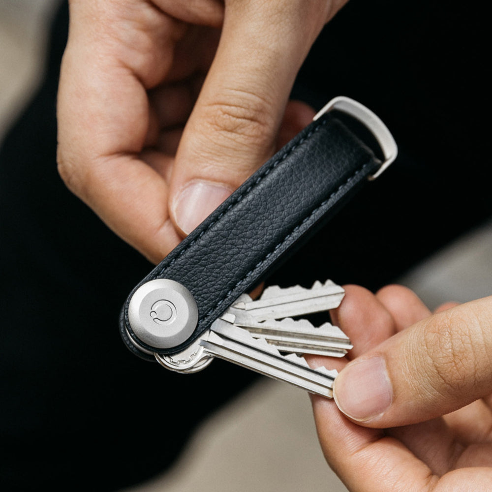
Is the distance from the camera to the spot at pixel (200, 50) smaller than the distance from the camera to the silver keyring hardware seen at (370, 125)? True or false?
false
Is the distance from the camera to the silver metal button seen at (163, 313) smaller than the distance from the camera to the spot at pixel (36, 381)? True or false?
true
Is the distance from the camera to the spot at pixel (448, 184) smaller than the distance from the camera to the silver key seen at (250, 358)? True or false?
false
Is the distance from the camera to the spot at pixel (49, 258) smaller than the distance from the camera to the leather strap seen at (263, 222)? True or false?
false
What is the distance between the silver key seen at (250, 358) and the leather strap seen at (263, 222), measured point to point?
0.037 meters
